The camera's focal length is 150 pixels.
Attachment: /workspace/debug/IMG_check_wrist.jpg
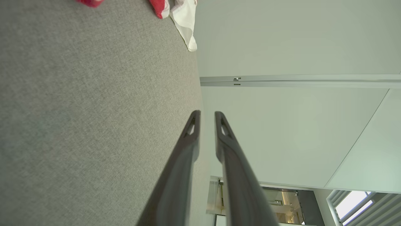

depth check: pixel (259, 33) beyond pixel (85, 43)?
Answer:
Yes.
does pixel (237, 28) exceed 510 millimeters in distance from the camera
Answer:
Yes.
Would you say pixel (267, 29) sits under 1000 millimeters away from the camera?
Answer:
Yes.
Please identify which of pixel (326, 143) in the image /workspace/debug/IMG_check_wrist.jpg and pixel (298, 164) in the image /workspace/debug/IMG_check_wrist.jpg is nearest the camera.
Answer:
pixel (326, 143) in the image /workspace/debug/IMG_check_wrist.jpg
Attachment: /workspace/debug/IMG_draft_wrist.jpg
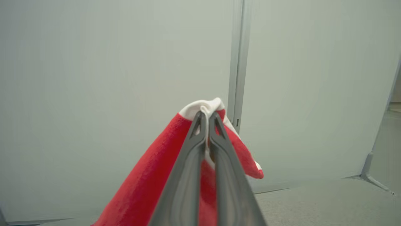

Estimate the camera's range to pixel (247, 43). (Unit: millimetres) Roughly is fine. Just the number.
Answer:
579
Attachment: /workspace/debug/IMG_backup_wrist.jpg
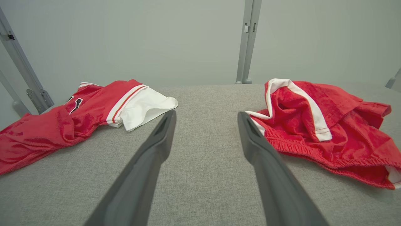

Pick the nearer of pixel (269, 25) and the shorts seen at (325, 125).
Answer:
shorts seen at (325, 125)
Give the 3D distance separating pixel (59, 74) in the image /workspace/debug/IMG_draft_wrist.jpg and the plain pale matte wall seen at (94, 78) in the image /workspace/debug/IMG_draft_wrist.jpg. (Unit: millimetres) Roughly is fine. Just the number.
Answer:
102
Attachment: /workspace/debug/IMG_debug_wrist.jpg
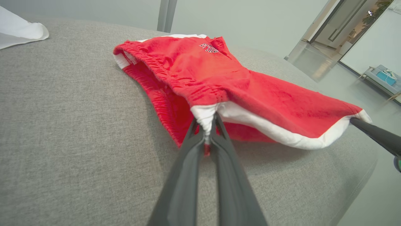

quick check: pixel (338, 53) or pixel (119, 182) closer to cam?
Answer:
pixel (119, 182)
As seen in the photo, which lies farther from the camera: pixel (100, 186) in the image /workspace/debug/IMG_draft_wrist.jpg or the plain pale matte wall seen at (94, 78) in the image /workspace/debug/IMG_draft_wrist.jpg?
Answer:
pixel (100, 186) in the image /workspace/debug/IMG_draft_wrist.jpg
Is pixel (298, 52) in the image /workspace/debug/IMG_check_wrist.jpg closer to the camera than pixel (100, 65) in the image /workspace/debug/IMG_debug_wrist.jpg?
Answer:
No.
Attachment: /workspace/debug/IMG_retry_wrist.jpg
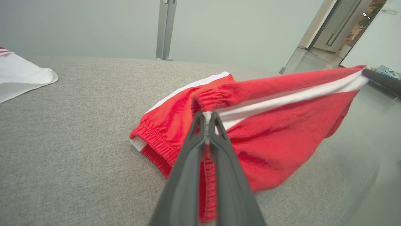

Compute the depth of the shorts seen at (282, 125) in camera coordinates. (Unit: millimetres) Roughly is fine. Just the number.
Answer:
149
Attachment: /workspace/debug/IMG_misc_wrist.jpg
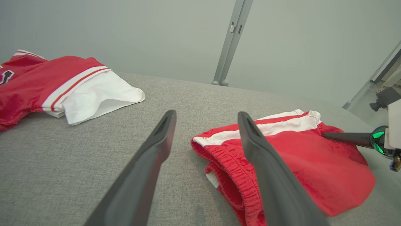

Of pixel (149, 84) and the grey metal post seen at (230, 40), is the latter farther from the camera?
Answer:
Yes.
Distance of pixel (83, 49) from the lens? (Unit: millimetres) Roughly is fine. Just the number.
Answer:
559
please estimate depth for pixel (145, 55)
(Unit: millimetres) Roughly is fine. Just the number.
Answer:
608
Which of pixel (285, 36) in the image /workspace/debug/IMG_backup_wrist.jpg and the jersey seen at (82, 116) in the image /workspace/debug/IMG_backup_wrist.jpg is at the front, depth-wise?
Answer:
jersey seen at (82, 116) in the image /workspace/debug/IMG_backup_wrist.jpg
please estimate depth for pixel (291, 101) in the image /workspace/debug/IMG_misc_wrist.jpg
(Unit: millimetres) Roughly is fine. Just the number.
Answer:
443
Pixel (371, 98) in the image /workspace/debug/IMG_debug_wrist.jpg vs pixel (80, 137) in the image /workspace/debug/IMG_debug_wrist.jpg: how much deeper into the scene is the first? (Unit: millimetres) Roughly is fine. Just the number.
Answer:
2090
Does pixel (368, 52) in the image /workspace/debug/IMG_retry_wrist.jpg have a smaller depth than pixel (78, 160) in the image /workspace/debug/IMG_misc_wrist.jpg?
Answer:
No.
